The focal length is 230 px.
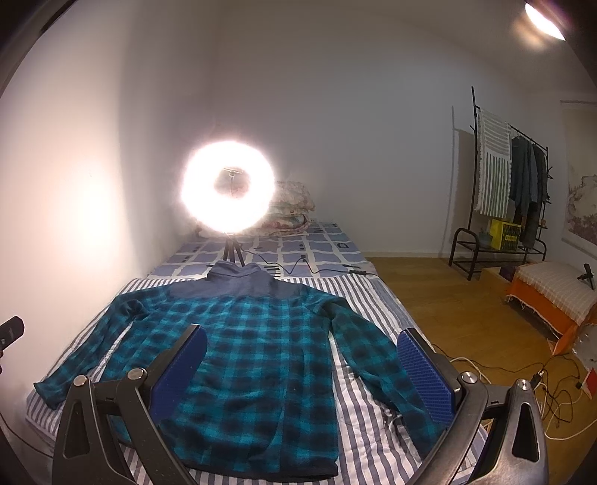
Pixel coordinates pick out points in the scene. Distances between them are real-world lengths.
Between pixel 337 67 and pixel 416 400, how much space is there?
2.286 metres

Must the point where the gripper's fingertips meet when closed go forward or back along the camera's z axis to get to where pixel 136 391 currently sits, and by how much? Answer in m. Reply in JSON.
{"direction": "back", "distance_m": 0.076}

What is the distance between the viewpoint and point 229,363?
44.2cm

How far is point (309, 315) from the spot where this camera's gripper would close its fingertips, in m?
0.495

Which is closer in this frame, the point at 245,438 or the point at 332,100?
the point at 245,438

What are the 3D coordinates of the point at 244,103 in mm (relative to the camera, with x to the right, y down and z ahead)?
(-475, -1335, 1610)

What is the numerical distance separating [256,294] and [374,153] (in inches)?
66.64

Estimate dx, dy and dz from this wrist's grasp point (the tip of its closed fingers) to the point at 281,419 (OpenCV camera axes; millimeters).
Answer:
(-31, 227, 176)

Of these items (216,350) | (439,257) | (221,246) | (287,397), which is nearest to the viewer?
(287,397)

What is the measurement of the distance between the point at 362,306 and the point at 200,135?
66.33 inches

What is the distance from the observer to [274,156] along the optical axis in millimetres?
1793

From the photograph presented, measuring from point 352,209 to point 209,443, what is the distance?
1.952 metres

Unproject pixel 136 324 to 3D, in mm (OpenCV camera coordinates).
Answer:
(-469, 190, 516)

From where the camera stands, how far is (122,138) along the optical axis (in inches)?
26.61

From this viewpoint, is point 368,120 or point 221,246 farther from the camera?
point 368,120

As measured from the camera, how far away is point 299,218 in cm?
144.5

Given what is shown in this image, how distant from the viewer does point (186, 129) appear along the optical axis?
1267 millimetres

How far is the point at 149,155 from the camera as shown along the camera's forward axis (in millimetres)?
909

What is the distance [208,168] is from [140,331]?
0.594m

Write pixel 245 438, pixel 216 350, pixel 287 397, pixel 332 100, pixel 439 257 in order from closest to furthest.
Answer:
pixel 245 438 < pixel 287 397 < pixel 216 350 < pixel 332 100 < pixel 439 257

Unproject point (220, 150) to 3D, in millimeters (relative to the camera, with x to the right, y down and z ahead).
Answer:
(-285, -387, 725)

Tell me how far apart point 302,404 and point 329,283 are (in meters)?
0.529

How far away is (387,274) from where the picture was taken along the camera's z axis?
1.733 metres

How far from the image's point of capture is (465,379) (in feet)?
0.199

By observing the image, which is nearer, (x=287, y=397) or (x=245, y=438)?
(x=245, y=438)

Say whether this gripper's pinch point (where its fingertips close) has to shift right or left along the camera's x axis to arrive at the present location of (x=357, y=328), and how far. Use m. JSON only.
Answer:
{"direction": "right", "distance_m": 0.143}

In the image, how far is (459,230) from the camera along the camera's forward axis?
1.727m
